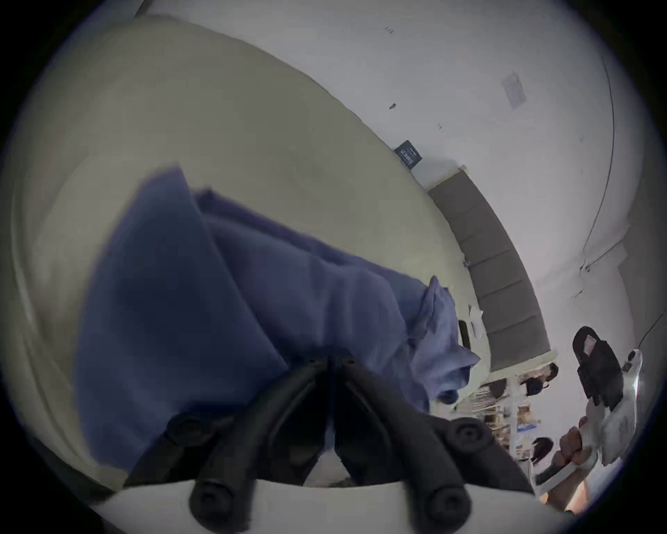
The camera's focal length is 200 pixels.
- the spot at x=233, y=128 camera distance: 15 cm.
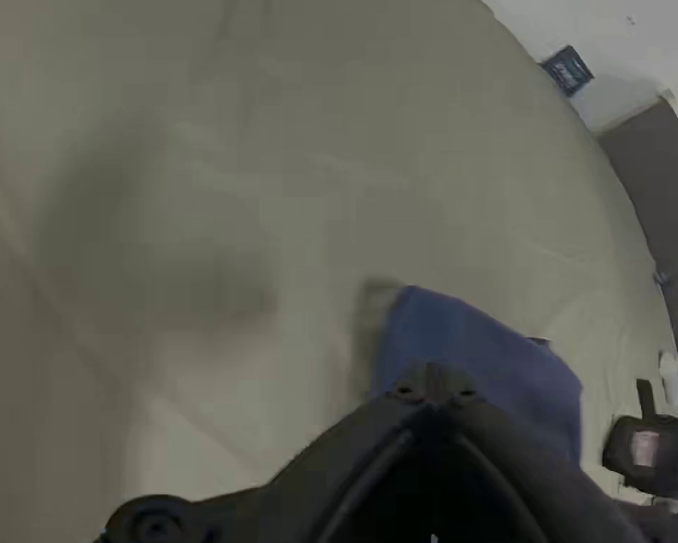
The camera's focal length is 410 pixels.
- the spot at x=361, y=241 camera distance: 29 cm.
